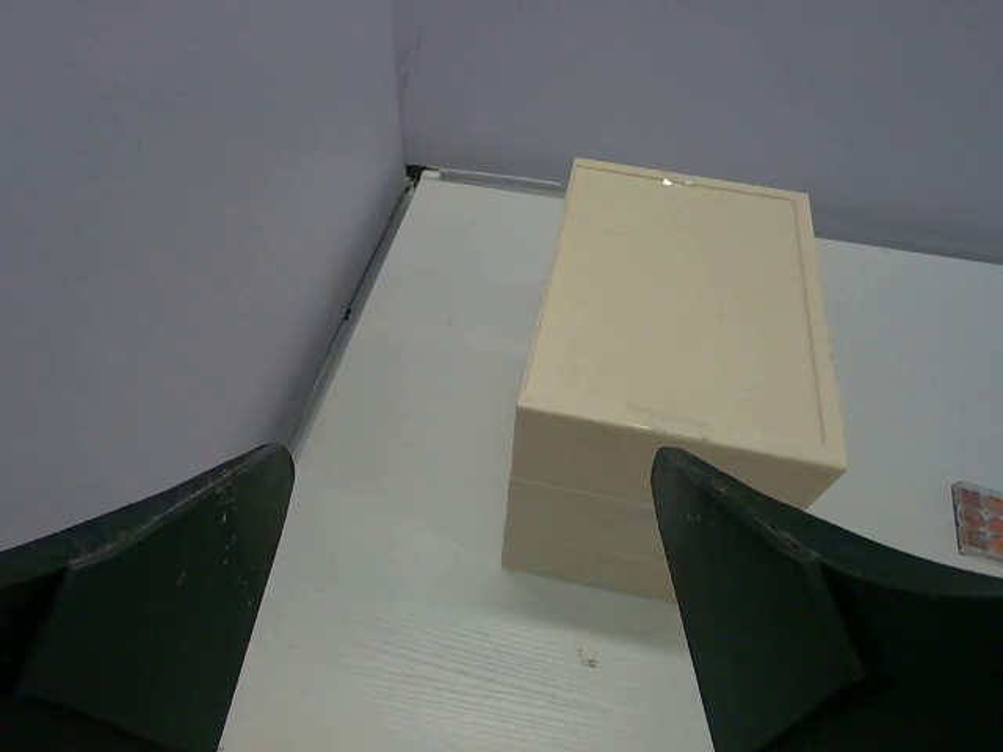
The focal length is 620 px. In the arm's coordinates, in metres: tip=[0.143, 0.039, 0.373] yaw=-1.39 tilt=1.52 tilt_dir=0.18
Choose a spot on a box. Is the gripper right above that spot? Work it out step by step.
Box: at (684, 336)
Where the gripper would land: (478, 711)
Offset right in the image ≈ 0.116 m
Offset up in the image ≈ 0.157 m
Image right, in the arm's axes = (cos(yaw), sin(yaw)) = (cos(-1.39), sin(-1.39)) = (0.180, -0.984)
Image up, in the arm's axes = (-sin(yaw), cos(yaw)) = (0.984, 0.180)
Move = offset right × image right + offset up × image up = 0.116 × (0.180, -0.984) + 0.157 × (0.984, 0.180) = (0.175, -0.086) m
Goal = tip + move = (0.143, 0.039) + (0.175, -0.086) = (0.318, -0.047) m
Length of the move = √(0.175² + (-0.086)²) = 0.195 m
Lined up (within 0.02 m)? 0.195 ≥ 0.02, so no
